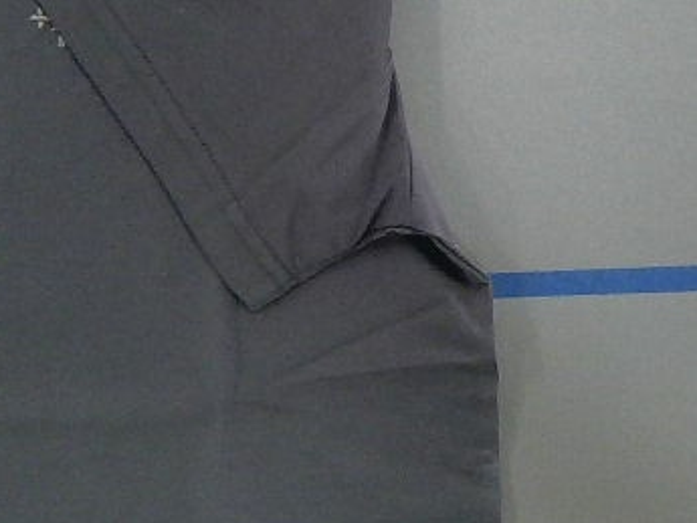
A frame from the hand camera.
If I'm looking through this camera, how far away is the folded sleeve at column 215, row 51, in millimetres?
356 millimeters

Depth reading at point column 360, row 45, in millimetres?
346 millimeters

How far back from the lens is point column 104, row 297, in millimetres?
372 millimeters

